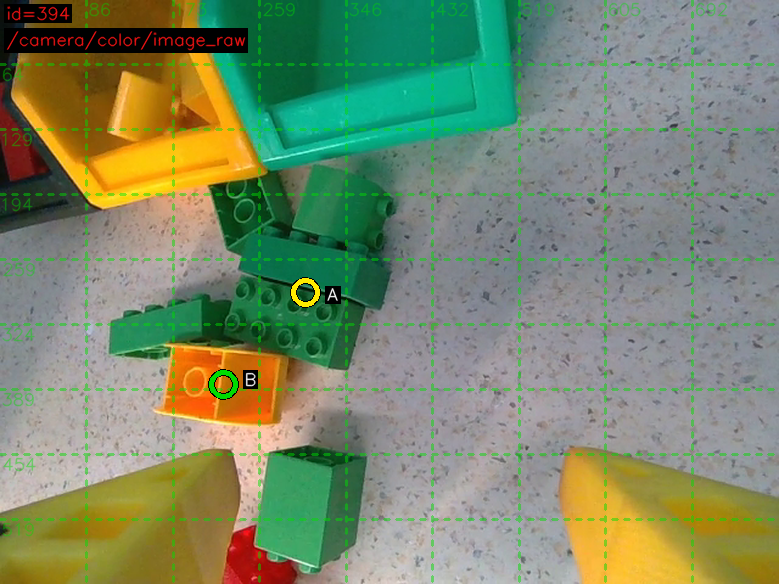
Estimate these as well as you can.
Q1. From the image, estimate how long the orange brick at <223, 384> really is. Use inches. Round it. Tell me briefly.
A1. Probably 2 in.

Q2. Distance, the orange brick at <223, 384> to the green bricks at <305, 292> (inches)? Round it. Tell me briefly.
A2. Around 2 in.

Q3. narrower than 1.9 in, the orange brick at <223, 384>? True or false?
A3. True

